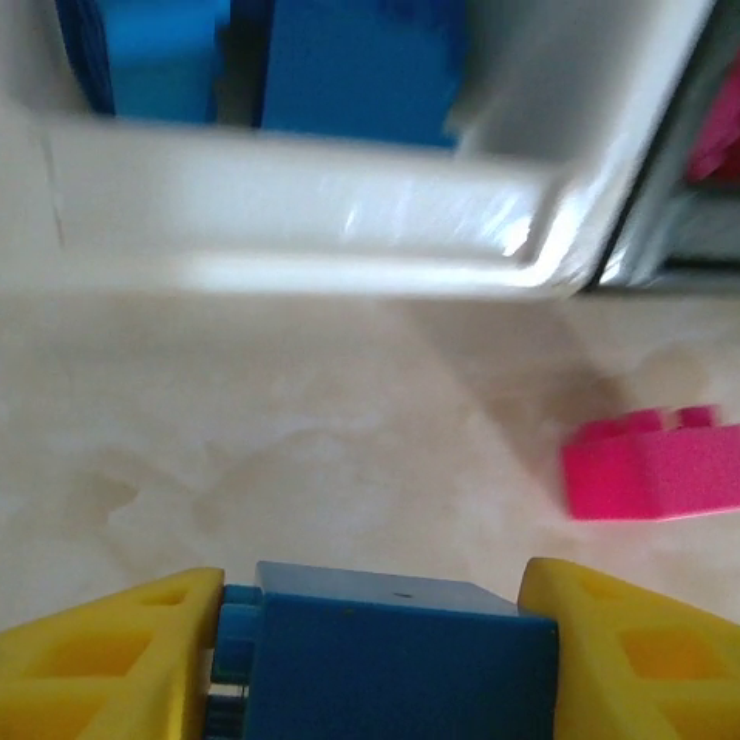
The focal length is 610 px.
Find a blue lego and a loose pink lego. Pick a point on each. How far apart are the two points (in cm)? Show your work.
Blue lego: pixel (394, 651), depth ≈ 7.3 cm
Loose pink lego: pixel (663, 465), depth ≈ 13.1 cm
Difference across the image ≈ 6.2 cm
Depth difference = 13.1 − 7.3 = 5.8 cm
Distance = √(difference across the image² + depth difference²) = √(6.2² + 5.8²) = 8.5 cm
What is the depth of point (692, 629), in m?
0.071
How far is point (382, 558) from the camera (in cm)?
13.9
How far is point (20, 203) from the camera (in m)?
0.093
